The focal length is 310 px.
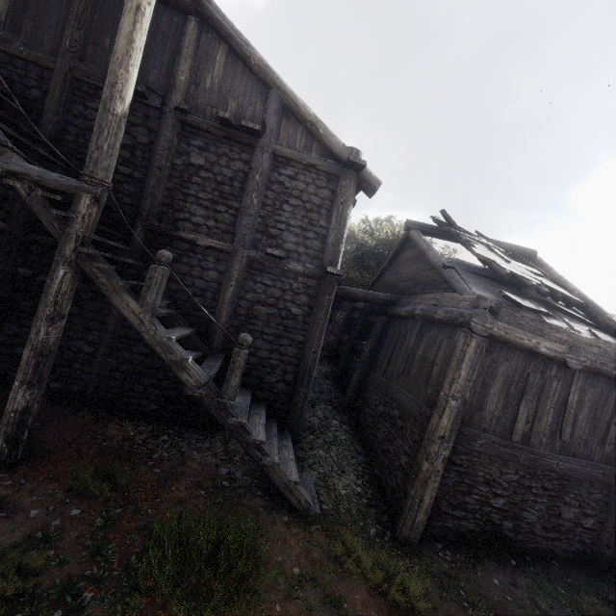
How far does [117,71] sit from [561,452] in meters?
12.1

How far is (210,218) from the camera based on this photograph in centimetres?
796

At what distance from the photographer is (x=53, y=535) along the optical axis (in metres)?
4.45

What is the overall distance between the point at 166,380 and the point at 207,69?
8022 mm

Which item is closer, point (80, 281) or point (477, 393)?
point (477, 393)

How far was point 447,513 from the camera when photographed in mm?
6777

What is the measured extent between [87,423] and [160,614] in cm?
457

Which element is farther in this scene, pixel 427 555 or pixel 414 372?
pixel 414 372

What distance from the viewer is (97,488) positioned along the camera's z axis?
553cm

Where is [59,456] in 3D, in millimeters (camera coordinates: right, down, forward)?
(-4796, 2867, 5938)

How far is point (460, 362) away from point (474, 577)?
409cm

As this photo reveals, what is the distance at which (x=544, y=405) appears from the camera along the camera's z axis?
7.07 m

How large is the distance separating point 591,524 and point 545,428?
8.74 ft

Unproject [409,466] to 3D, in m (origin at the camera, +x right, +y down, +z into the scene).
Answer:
(2.31, 3.61, 7.02)

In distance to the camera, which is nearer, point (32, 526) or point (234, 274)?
point (32, 526)

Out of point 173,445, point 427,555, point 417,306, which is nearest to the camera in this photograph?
point 427,555

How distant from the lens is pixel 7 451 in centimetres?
533

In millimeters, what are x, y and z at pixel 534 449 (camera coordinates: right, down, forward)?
(5163, 3212, 7016)

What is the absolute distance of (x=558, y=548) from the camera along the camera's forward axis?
7.19 m

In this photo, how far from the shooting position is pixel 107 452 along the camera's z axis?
20.9 ft

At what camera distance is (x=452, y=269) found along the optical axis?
28.4 ft

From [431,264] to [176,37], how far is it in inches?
357

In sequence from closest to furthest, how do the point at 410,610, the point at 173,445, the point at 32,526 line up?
the point at 32,526 → the point at 410,610 → the point at 173,445
